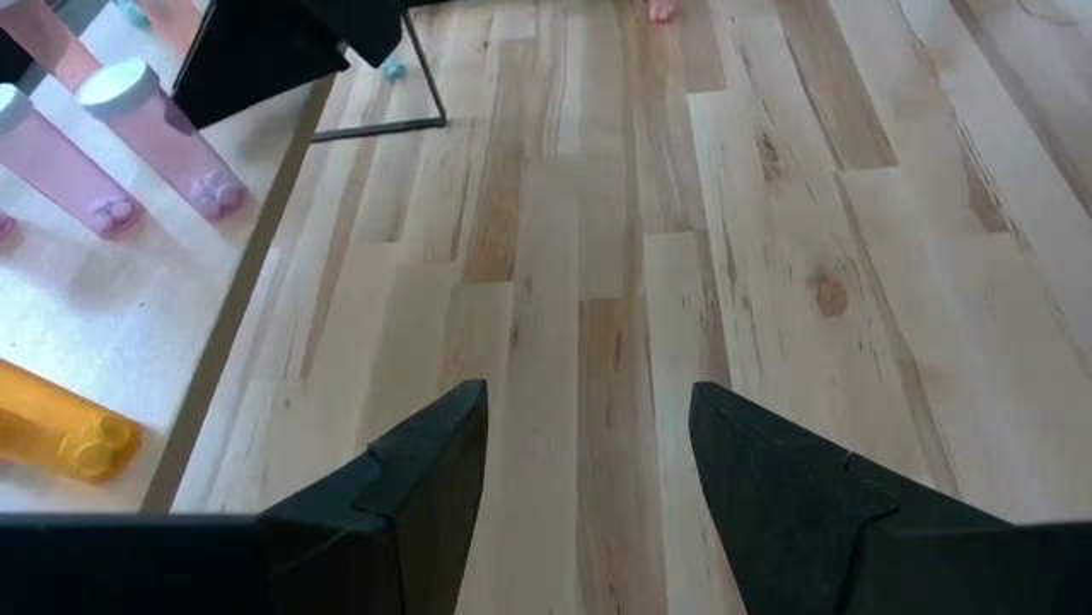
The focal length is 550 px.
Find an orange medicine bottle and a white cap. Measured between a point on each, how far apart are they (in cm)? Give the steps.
Orange medicine bottle: pixel (65, 436), depth ≈ 16.8 cm
White cap: pixel (120, 86), depth ≈ 19.2 cm
Gap in the image plane ≈ 11.8 cm
Depth gap = 19.2 - 16.8 = 2.4 cm
Total distance = √(gap in the image plane² + depth gap²) = √(11.8² + 2.4²) = 12.0 cm
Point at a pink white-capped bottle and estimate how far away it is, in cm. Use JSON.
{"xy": [43, 36], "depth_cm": 28.7}
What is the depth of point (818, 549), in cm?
6.6
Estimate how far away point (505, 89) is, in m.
0.493
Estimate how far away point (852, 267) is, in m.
0.340
